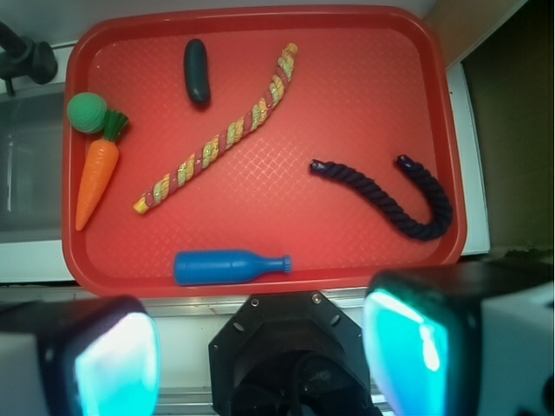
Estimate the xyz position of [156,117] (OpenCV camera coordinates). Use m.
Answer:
(-0.114, -0.101, 0.301)

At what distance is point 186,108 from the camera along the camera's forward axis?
0.991 feet

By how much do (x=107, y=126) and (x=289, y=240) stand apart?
0.219 metres

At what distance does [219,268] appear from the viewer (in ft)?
0.886

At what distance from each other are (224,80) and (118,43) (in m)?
0.131

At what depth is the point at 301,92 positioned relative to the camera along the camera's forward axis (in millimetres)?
306

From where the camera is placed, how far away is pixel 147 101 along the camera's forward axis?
0.302 m

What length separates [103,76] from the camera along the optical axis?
0.305 m

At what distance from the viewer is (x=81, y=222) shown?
0.922 feet

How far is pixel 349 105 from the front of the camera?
307mm

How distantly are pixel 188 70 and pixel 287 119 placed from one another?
0.113m

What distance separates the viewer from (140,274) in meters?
0.292

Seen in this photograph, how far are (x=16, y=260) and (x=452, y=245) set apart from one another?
471mm

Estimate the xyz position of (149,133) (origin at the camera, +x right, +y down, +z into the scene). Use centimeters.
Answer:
(-12.1, -8.4, 30.0)

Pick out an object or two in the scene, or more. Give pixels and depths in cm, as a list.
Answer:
- tray [451, 130]: 29.1 cm
